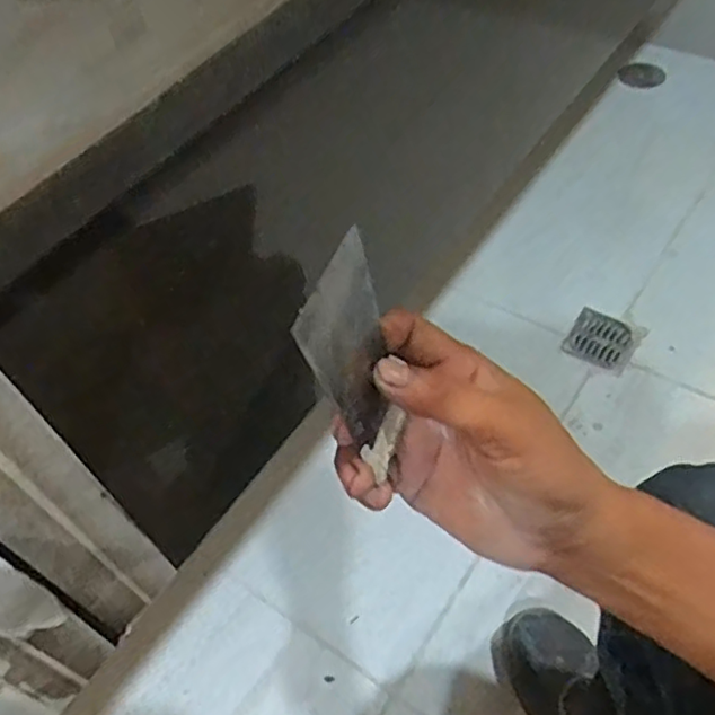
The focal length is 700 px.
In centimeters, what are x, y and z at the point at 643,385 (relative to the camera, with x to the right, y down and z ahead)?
(43.4, 4.2, 106.0)

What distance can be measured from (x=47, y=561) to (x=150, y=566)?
0.199 feet

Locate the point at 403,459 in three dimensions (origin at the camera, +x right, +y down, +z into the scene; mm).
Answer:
(22, 49, 333)

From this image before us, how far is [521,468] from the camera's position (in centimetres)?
28.7

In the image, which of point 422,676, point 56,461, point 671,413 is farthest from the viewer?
point 671,413

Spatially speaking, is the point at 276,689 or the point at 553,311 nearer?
the point at 276,689

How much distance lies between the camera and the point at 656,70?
1.468 metres

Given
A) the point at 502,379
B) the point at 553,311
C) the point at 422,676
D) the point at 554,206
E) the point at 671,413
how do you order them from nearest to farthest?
the point at 502,379 → the point at 422,676 → the point at 671,413 → the point at 553,311 → the point at 554,206

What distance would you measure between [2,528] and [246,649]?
2.415 ft

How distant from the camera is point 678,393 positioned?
1.052 metres

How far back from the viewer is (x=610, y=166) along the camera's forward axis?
4.304 feet

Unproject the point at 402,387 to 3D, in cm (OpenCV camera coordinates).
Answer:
(1.8, 1.2, 28.8)

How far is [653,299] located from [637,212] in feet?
0.659

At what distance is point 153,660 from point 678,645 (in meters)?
0.724

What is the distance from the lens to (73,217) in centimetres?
18.3

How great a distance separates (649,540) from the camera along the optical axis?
0.316 meters

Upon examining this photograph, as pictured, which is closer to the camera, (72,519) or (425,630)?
(72,519)

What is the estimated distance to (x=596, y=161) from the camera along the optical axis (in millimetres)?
1310

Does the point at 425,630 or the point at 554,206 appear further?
the point at 554,206

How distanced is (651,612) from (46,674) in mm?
263

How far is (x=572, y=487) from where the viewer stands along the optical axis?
29.9 cm

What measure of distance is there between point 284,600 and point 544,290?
658mm

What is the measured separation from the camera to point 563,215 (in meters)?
1.265
